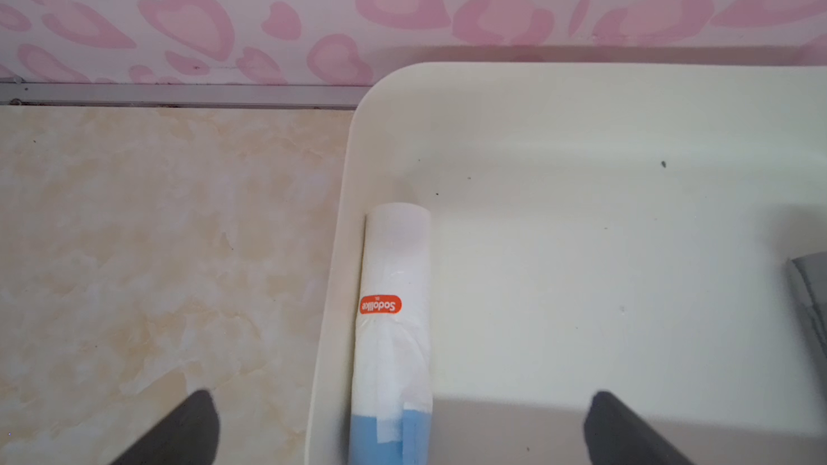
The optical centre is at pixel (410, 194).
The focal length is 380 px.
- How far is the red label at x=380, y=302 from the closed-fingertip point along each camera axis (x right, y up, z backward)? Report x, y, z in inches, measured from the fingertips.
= -0.5, -0.3, -5.0
